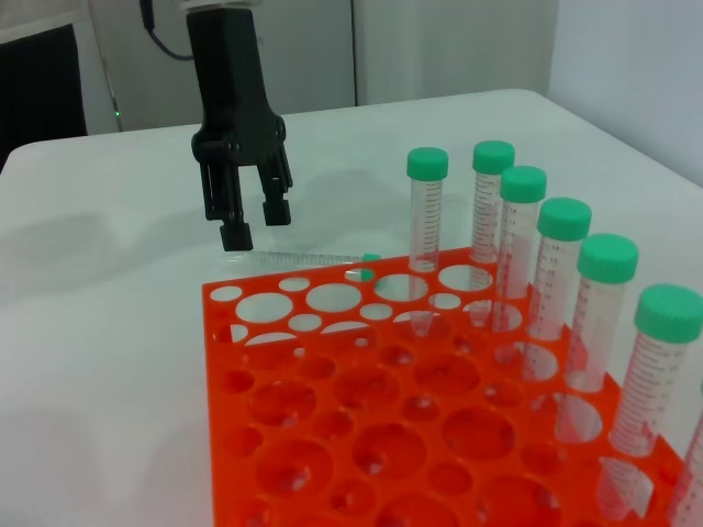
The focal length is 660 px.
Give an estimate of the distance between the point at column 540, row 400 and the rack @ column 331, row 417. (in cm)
Around 9.3cm.
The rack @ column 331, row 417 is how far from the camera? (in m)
Around 0.280m.
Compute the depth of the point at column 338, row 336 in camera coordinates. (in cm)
Around 33.1cm.
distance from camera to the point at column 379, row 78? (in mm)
Around 1645mm.
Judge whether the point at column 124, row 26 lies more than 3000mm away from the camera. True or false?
False.
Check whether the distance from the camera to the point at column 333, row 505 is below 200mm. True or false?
False.
